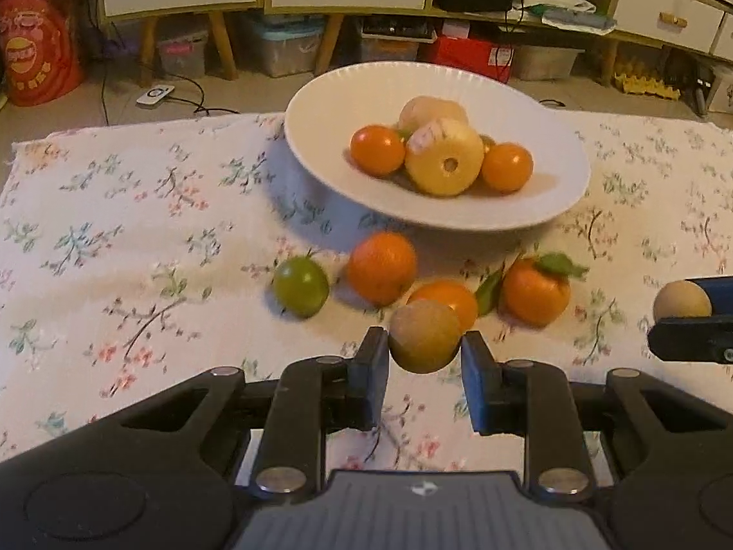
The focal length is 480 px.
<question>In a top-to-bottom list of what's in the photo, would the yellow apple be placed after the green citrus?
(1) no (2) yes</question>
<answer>(1) no</answer>
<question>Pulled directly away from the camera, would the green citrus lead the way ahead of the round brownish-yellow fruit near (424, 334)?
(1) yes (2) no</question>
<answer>(1) yes</answer>
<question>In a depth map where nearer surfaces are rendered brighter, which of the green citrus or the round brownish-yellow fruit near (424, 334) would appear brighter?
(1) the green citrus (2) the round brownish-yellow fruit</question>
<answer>(2) the round brownish-yellow fruit</answer>
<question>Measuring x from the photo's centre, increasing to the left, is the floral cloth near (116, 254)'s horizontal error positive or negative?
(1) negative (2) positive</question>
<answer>(2) positive</answer>
